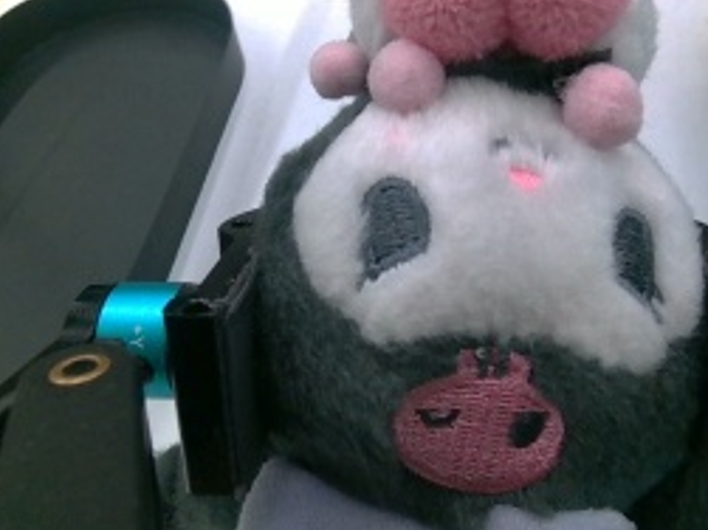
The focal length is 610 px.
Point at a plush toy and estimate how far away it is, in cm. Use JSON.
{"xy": [480, 342], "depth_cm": 5.8}
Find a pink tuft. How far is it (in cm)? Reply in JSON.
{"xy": [602, 97], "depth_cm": 6.0}
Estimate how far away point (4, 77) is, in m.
0.372
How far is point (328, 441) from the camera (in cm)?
6.2
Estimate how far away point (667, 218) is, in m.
0.065
